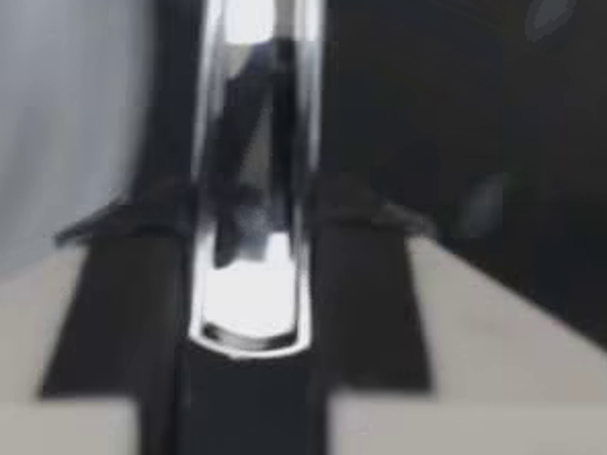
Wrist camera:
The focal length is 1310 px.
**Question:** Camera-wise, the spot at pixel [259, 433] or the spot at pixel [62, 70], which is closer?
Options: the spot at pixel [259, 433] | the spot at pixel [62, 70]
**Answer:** the spot at pixel [62, 70]

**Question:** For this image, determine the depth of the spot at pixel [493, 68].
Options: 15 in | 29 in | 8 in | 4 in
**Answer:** 15 in

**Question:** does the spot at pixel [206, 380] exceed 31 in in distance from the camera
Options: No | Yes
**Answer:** No

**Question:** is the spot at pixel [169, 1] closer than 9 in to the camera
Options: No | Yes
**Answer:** No

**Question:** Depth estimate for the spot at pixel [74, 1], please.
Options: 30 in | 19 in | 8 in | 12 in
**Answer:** 12 in

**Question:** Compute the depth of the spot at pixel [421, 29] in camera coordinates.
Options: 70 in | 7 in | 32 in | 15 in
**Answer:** 15 in

